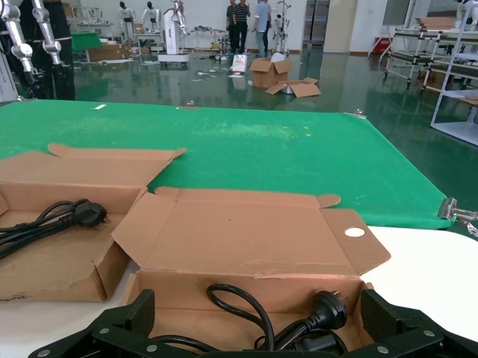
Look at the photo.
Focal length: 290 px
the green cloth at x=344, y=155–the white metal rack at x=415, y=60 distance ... 402.5 centimetres
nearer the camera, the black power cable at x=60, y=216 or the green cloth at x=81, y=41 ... the black power cable
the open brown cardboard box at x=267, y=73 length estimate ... 46.2 centimetres
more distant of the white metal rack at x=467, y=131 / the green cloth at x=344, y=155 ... the white metal rack
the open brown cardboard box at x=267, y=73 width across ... 31.6 centimetres
